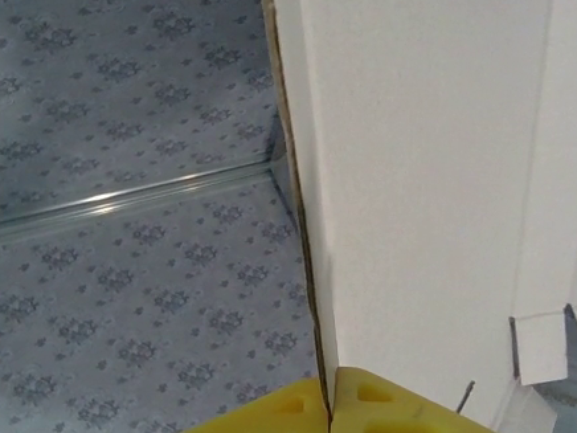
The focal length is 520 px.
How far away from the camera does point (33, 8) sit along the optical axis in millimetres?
520

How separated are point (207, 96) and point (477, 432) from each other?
0.701m

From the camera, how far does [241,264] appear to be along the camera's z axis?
83.3 centimetres

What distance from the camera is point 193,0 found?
58.0cm

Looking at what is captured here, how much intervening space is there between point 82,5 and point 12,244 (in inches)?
15.85

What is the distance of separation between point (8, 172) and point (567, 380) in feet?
2.280

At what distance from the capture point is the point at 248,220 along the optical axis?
875mm

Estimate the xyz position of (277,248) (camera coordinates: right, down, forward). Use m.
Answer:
(-0.017, 0.052, 0.858)

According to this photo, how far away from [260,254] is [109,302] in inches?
9.29

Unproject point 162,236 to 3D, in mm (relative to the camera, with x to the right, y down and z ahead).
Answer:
(-198, 31, 831)

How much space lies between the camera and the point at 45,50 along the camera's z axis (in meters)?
0.567

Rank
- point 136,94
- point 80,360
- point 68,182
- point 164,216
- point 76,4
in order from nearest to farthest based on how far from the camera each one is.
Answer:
1. point 76,4
2. point 136,94
3. point 80,360
4. point 68,182
5. point 164,216

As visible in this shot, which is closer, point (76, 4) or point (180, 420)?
point (76, 4)

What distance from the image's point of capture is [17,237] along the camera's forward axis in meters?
0.787

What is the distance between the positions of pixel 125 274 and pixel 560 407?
603 millimetres

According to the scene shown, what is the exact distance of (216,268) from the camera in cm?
82.1

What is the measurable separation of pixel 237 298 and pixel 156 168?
0.789 ft

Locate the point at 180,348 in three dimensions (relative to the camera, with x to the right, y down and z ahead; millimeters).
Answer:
(-152, 188, 749)

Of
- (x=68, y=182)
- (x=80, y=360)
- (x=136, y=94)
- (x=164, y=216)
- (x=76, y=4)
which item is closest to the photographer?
(x=76, y=4)

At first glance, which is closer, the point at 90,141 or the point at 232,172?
the point at 90,141

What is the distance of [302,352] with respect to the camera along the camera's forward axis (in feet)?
2.552

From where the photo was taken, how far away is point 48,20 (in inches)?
21.13

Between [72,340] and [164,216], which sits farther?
[164,216]
